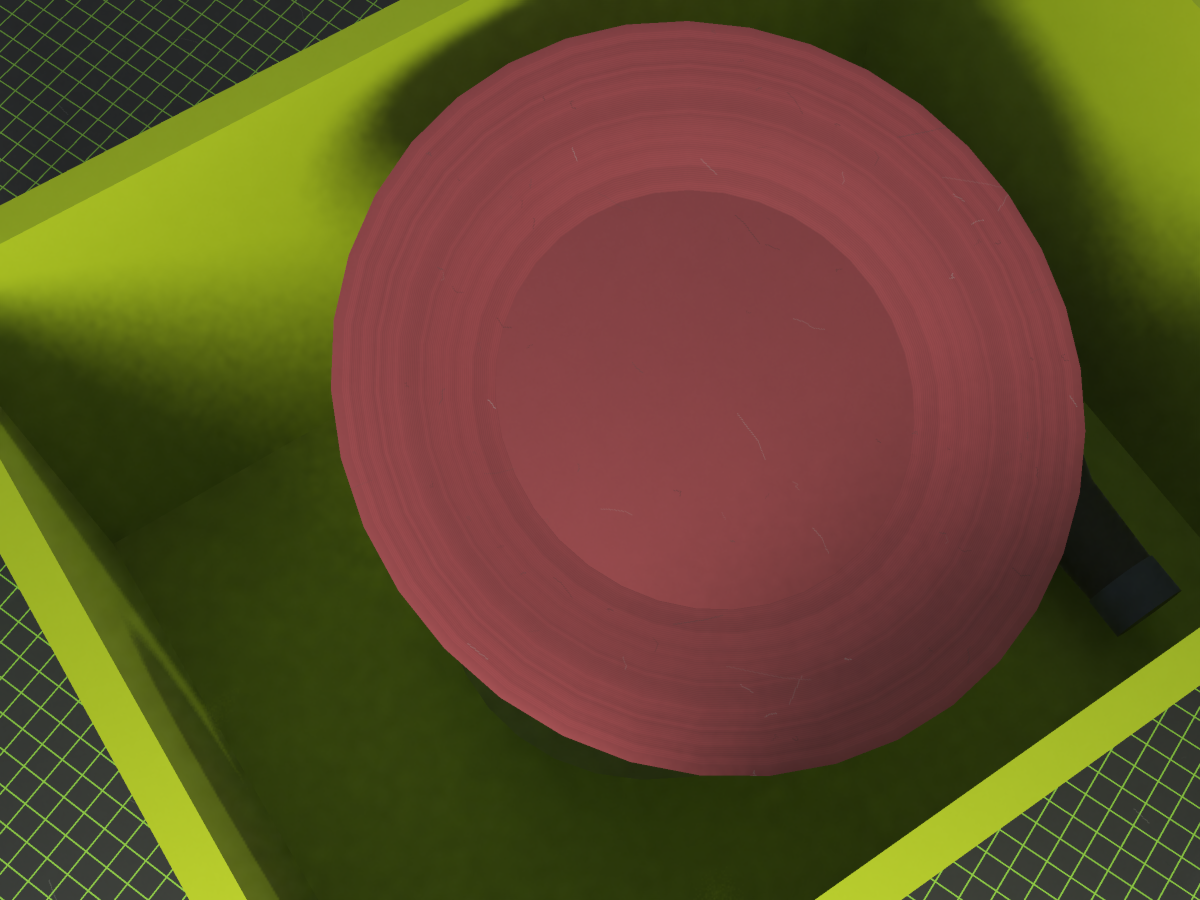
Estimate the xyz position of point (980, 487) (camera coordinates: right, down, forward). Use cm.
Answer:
(11.9, 1.2, 49.6)

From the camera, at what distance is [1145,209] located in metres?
0.572

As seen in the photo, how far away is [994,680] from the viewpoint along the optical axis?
0.633m

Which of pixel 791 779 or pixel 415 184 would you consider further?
pixel 791 779

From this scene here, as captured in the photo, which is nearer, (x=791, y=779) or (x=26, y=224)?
(x=26, y=224)

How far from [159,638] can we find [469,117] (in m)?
0.243

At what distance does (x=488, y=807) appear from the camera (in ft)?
2.006

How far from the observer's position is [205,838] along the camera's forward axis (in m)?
0.393

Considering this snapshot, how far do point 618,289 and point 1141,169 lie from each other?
20.4cm

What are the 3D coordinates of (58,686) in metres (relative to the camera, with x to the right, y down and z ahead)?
(-0.215, 0.094, 0.630)

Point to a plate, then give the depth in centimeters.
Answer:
(707, 398), 49.1 centimeters

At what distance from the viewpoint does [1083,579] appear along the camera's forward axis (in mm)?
615

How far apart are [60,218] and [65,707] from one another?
24.2cm

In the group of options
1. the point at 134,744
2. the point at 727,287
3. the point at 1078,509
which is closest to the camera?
the point at 134,744

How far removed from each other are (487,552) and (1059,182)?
0.291m

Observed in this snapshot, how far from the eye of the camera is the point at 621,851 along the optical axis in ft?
1.987

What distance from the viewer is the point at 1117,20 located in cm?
53.1

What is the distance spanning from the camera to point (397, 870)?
602 millimetres
